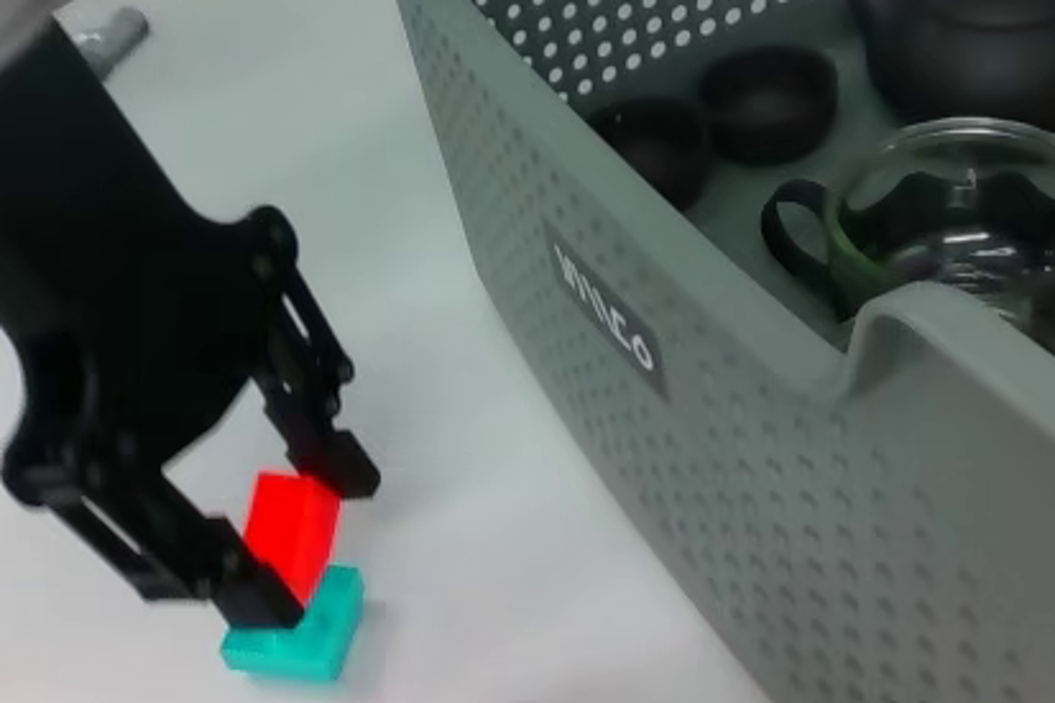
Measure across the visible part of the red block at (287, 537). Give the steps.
Real span ~ 2.5 cm
Endpoints: (279, 575), (303, 473)
Span in the image = sqrt((303 - 279)**2 + (575 - 473)**2) = 105 px
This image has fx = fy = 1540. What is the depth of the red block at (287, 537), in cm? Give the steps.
Distance = focal length * real span / span in the image = 1540 * 2.5 / 105 = 36.7 cm
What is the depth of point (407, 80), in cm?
61.9
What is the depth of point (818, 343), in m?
0.253
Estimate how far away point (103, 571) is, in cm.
45.8
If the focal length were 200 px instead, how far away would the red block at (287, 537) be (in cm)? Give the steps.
Distance = focal length * real span / span in the image = 200 * 2.5 / 105 = 4.8 cm
